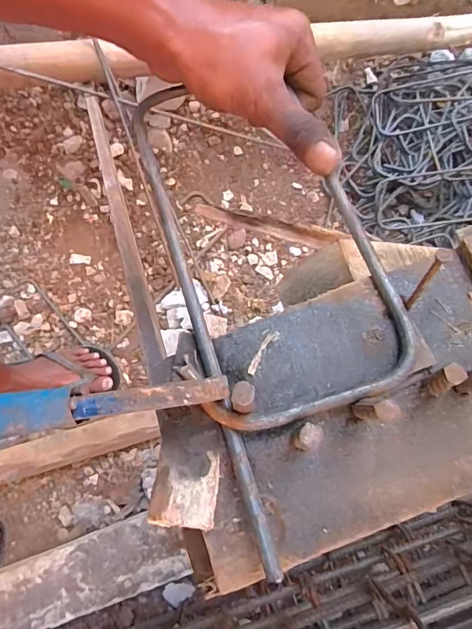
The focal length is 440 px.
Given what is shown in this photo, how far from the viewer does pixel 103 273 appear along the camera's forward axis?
3.396 feet

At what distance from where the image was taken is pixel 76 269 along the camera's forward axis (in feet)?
3.383

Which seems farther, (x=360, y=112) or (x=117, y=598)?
(x=360, y=112)

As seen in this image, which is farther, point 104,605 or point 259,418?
point 104,605

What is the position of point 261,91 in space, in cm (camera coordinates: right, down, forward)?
(1.6, -13.9, 27.3)

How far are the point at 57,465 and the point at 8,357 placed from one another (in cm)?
27.9

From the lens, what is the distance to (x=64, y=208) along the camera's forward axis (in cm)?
102.2

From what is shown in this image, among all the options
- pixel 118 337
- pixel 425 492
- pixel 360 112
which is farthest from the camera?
pixel 360 112

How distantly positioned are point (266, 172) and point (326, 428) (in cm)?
94.7

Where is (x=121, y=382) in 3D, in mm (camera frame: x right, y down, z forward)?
(-254, 152, 978)

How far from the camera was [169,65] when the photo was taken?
0.900 ft

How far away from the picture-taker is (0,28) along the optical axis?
92.9 centimetres

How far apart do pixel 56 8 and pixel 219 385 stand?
22.9 centimetres

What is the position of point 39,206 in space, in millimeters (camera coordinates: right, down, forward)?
(-452, -249, 1011)

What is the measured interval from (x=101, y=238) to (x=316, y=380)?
0.907 meters

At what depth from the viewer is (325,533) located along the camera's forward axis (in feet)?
0.678

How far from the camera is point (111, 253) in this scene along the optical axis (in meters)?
1.037

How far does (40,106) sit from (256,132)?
486 mm

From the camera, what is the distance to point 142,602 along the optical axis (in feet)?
2.783

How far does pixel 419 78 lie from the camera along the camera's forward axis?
3.538 feet

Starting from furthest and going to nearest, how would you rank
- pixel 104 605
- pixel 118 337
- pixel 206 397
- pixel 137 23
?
pixel 118 337
pixel 104 605
pixel 137 23
pixel 206 397

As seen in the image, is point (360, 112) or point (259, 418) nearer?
point (259, 418)

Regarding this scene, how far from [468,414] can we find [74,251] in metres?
0.972
